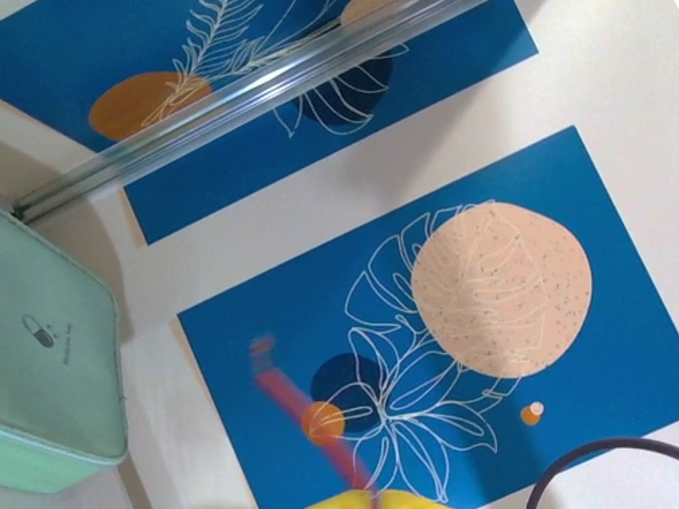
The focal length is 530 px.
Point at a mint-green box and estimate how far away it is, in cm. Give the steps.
Position in the image: (31, 317)
Endpoints: (14, 219), (57, 491)
Size in the image = sqrt((57 - 14)^2 + (491 - 219)^2) = 275 px
Real size ≈ 29.0 cm
Distance = focal length * real size / size in the image = 530 * 29.0 / 275 = 55.9 cm
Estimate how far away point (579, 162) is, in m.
0.71
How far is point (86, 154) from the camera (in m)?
0.73
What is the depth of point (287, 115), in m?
0.76
